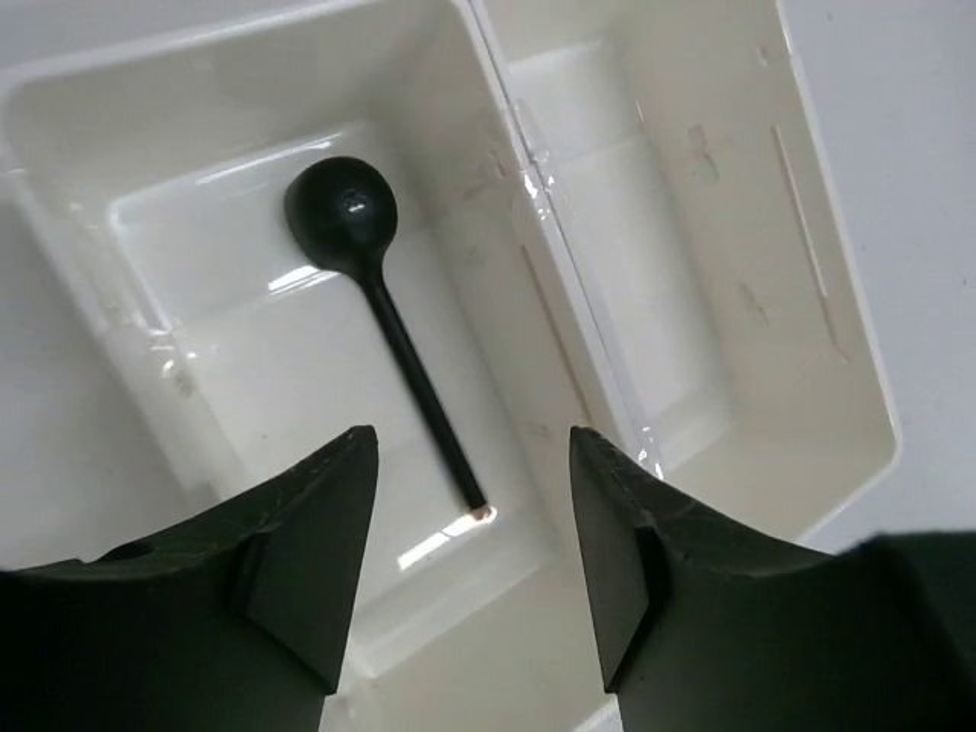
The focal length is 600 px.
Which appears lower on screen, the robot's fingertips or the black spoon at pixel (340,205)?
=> In the image, the robot's fingertips appear lower than the black spoon at pixel (340,205).
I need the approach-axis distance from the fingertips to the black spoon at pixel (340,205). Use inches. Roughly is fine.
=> About 5 in, forward only.
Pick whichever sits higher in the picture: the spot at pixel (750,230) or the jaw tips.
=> In the picture, the spot at pixel (750,230) appears higher than the jaw tips.
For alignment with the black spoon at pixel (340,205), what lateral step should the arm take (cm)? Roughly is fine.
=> Around 5 cm left.
